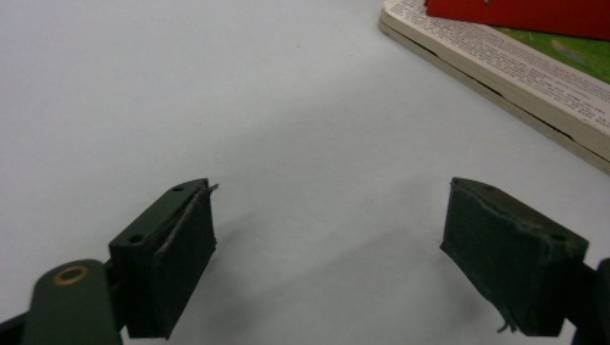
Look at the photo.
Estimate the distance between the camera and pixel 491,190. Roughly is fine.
The z-distance from the camera to pixel 491,190 is 8 centimeters.
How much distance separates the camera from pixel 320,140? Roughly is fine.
Pixel 320,140 lies at roughly 13 centimeters from the camera.
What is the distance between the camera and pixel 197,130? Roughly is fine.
Looking through the camera, pixel 197,130 is about 13 centimeters away.
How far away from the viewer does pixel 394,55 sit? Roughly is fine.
As far as I can tell, pixel 394,55 is 16 centimeters from the camera.
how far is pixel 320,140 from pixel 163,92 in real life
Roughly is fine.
The segment joining pixel 163,92 and pixel 320,140 has a length of 8 centimeters.
